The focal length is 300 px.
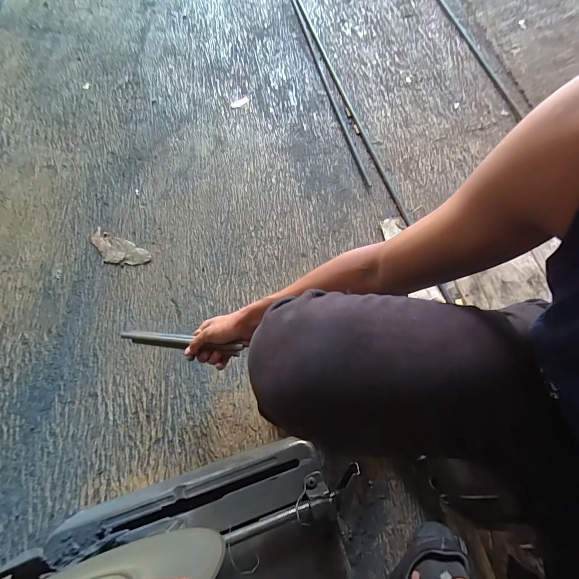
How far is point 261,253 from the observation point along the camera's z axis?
745 millimetres

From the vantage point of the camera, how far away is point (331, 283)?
0.446m

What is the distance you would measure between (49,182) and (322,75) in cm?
87.4

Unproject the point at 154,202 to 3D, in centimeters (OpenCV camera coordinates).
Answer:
(-34.8, -22.5, 78.8)

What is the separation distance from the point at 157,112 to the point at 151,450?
2.941 feet

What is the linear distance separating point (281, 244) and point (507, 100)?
926 millimetres

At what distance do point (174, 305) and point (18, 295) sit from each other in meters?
0.346

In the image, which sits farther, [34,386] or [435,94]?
[435,94]

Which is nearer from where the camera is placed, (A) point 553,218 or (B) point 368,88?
(A) point 553,218

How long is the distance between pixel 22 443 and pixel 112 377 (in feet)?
0.619

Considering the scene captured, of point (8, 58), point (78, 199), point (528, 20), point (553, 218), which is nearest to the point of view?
point (553, 218)

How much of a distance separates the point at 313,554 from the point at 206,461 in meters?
0.241

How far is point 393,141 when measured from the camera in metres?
0.908

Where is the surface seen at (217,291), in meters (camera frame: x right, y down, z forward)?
(-0.168, 0.004, 0.709)

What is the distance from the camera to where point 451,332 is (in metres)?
0.235

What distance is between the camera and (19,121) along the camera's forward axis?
871mm

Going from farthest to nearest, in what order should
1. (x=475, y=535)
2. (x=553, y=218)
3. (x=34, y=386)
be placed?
1. (x=34, y=386)
2. (x=475, y=535)
3. (x=553, y=218)

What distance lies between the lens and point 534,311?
389 millimetres

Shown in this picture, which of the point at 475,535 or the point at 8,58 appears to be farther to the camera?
the point at 8,58

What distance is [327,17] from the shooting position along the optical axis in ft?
3.755

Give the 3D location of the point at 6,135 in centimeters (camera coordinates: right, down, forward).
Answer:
(-79.5, -43.4, 85.6)

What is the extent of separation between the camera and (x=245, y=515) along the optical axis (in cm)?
50.0

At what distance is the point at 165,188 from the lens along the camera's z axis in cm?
80.7
